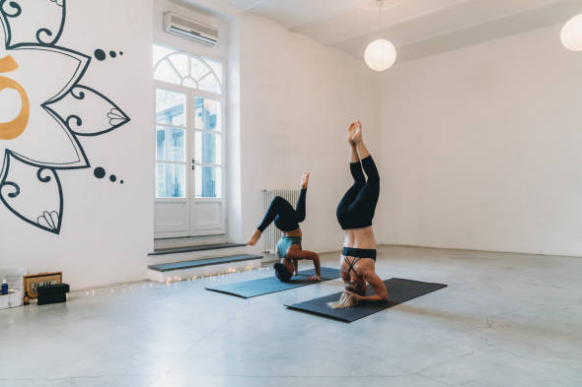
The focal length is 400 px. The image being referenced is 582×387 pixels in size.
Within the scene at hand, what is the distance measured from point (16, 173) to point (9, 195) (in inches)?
8.6

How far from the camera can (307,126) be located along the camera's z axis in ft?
23.4

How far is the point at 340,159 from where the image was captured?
779 centimetres

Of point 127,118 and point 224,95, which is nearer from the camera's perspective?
point 127,118

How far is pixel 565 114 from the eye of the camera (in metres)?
6.50

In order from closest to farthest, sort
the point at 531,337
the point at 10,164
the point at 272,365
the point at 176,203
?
the point at 272,365 < the point at 531,337 < the point at 10,164 < the point at 176,203

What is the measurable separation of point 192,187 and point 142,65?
5.81ft

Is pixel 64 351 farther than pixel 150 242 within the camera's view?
No

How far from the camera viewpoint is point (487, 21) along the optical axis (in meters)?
6.40

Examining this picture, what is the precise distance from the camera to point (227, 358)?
2338 millimetres

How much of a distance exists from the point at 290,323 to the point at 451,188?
5.81m

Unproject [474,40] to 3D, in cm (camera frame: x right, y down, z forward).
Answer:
(335, -279, 726)

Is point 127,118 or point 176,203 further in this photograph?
point 176,203

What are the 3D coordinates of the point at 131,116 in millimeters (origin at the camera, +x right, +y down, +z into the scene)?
(-1900, -918, 4778)

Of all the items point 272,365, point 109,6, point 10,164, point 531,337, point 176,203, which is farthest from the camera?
point 176,203

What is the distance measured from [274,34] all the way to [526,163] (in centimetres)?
483

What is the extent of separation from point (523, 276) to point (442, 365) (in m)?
3.28

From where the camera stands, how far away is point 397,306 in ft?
11.4

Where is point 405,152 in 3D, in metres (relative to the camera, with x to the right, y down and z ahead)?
(2.44, -0.88, 8.47)

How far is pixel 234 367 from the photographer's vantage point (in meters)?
2.21

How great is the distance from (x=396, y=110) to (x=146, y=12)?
5.50m

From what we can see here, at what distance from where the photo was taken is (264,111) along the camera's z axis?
642 cm

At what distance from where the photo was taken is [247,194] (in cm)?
612
